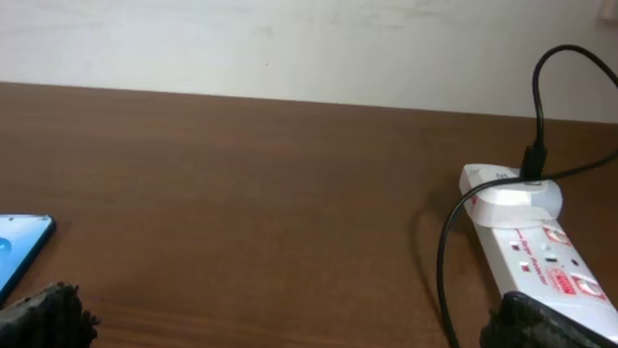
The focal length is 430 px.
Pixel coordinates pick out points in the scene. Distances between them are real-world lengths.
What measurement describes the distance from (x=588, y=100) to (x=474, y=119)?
0.157 metres

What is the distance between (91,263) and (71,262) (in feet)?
0.053

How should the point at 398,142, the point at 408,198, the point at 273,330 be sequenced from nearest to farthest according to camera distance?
1. the point at 273,330
2. the point at 408,198
3. the point at 398,142

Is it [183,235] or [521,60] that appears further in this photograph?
[521,60]

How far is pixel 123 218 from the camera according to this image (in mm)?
383

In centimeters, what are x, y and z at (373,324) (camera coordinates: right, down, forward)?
(4.4, 10.3, 30.4)

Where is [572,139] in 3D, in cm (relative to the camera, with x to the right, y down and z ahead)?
(34.2, -4.6, 57.1)

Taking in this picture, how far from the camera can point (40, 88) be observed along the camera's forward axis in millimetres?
619

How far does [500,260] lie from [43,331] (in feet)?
1.070

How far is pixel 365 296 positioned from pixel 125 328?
0.168 metres

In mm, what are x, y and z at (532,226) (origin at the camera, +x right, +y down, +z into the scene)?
(180, 42, 359)

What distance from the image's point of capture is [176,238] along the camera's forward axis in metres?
0.365

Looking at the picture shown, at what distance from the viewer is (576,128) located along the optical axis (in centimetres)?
60.1

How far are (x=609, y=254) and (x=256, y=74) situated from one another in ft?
1.493

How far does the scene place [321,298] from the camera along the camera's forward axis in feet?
1.051

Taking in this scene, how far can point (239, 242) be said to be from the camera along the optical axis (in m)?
0.365

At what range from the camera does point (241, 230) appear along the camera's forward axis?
37.8 cm

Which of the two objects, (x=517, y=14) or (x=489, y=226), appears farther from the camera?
(x=517, y=14)

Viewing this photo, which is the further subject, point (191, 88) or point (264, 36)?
point (191, 88)

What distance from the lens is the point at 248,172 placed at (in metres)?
0.457

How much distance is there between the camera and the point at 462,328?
306 millimetres

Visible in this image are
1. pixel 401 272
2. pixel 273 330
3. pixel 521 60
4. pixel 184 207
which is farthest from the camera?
pixel 521 60

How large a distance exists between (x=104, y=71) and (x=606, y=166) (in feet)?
2.207
